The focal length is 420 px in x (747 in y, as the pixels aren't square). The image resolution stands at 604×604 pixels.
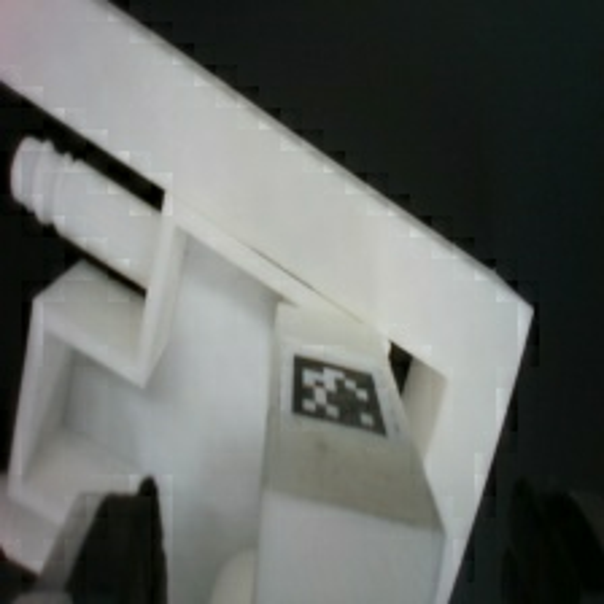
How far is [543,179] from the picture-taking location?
0.494 feet

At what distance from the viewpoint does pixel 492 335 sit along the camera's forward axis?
127mm

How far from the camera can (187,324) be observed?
6.08 inches

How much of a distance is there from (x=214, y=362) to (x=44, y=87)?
7.2 centimetres

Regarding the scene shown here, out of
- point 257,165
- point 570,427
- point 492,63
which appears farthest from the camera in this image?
point 570,427

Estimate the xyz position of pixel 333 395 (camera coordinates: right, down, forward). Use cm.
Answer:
(0.6, 1.2, 9.4)

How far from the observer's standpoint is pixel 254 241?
12.2 centimetres

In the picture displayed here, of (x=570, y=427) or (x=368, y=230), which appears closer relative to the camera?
(x=368, y=230)

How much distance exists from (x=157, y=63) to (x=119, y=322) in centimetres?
5.2

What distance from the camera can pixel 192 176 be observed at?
11.9 centimetres

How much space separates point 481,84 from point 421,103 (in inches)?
0.80

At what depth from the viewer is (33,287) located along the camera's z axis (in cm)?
15.1

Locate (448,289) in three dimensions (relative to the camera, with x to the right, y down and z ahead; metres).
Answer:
(0.042, -0.001, 0.125)

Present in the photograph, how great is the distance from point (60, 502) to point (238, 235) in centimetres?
7.9

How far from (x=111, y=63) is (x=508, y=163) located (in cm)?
12.8

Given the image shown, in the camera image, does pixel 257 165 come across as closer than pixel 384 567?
No

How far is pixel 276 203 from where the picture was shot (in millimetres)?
120

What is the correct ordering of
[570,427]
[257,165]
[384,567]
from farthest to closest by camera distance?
[570,427], [257,165], [384,567]

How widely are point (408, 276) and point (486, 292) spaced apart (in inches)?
0.92

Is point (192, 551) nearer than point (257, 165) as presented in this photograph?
No

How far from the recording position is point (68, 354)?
0.152 meters

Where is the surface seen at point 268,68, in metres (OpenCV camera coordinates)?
(-0.013, -0.043, 0.142)

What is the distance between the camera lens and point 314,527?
0.221 ft
